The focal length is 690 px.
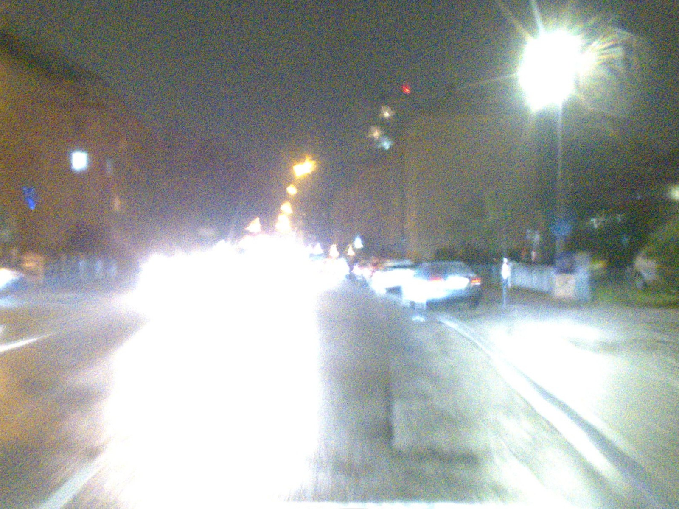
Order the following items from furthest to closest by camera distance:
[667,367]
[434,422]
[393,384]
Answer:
[667,367], [393,384], [434,422]

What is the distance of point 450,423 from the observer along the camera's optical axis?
6530mm

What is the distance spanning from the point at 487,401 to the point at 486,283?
14.0 meters

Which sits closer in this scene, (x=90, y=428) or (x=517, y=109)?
(x=90, y=428)

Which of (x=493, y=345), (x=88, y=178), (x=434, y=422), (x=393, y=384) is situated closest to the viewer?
(x=434, y=422)

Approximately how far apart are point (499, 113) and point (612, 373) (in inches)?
2463

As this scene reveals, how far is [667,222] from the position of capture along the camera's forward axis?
21122mm

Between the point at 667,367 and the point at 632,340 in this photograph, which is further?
the point at 632,340

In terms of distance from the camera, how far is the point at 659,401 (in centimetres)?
729

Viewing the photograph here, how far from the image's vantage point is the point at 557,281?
24.5 meters

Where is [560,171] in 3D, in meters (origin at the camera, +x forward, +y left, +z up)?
(25.01, -8.12, 2.92)

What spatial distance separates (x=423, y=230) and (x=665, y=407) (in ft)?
202

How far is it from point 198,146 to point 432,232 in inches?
1097

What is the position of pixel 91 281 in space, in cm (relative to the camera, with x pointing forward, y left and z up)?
(3634, 1307, -136)

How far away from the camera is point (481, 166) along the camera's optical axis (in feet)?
224

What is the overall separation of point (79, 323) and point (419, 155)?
54903 millimetres

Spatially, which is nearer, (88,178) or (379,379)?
(379,379)

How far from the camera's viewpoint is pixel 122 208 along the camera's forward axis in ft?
222

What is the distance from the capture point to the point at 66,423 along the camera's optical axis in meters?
6.54

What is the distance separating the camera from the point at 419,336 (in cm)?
1421

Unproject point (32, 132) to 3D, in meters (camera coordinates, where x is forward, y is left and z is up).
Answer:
(56.82, 25.32, 9.58)

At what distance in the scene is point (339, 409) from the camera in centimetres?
705

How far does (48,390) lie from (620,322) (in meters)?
13.6
